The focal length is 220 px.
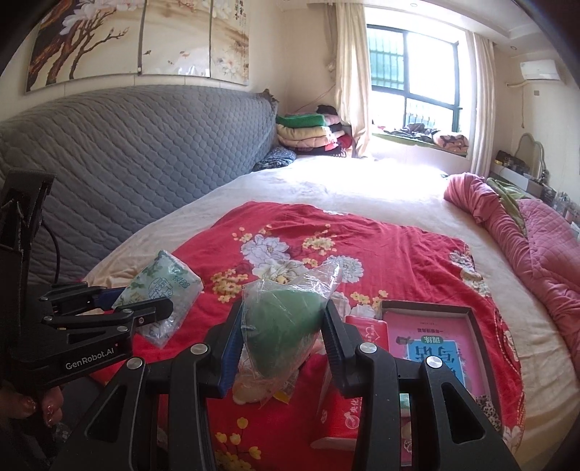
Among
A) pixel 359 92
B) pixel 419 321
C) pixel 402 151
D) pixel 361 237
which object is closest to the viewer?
pixel 419 321

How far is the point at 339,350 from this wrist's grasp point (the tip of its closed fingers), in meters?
0.050

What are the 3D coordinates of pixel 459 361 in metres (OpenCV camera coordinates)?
(0.320, 0.208, 0.278)

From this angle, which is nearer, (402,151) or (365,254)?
(365,254)

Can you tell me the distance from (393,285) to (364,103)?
98.90 inches

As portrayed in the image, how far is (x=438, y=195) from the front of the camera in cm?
106.6

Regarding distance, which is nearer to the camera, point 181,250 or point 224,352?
point 224,352

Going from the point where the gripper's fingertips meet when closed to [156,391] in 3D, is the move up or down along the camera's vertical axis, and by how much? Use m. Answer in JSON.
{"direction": "down", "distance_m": 0.019}

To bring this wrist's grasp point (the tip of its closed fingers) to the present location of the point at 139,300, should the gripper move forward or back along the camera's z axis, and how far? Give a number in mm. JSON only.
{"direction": "forward", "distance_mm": 25}

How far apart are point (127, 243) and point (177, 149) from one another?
1.573 feet

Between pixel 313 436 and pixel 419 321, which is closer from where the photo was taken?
pixel 313 436

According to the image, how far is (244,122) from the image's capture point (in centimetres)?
133.7

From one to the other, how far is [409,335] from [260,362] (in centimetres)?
35.3

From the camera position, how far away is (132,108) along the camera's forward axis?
1.891ft

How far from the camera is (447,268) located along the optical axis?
1.641ft

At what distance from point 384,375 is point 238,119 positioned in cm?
152.8

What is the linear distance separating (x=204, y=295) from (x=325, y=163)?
1358mm

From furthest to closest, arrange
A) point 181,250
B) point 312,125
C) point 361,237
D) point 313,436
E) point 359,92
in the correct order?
point 359,92, point 312,125, point 361,237, point 181,250, point 313,436

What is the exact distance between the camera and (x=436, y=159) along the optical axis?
7.545 ft

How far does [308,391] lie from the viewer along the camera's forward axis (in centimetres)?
28.3

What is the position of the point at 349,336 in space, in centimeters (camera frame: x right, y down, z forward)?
(2.8, 3.9, 9.1)

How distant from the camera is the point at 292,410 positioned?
0.847 ft

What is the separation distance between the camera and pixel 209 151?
3.430 feet

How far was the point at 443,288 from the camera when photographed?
0.438 meters

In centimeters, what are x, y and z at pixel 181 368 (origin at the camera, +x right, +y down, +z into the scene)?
(-3.8, 4.4, 6.7)

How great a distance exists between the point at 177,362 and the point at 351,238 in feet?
2.089

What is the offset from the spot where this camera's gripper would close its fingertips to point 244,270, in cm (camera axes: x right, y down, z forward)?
(-9.9, 1.8, 40.1)
